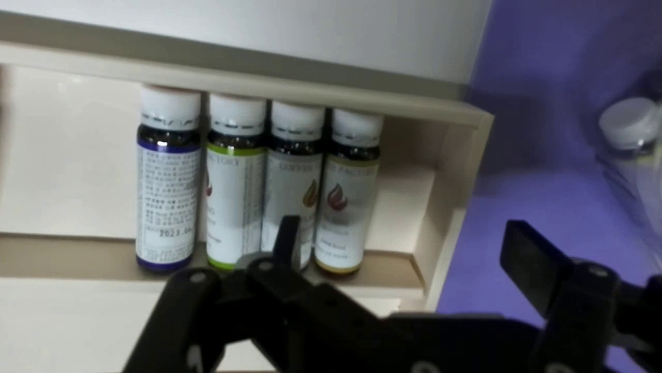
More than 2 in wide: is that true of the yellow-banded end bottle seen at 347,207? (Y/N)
N
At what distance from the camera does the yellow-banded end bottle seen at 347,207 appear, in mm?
Maybe 174 mm.
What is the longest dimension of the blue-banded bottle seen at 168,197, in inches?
About 3.2 in.
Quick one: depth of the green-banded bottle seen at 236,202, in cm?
16.5 cm.
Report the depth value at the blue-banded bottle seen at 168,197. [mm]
The blue-banded bottle seen at 168,197 sits about 156 mm away.
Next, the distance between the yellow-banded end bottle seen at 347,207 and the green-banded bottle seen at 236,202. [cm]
I get 4.9 cm.
